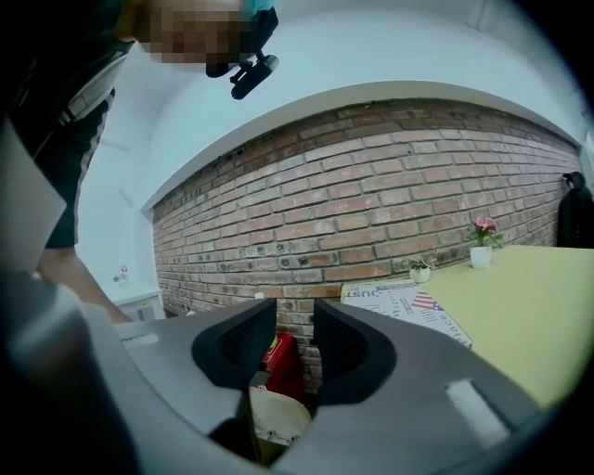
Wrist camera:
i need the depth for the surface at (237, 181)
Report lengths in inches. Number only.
25.2

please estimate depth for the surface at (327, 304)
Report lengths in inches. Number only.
3.7

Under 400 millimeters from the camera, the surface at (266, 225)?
No

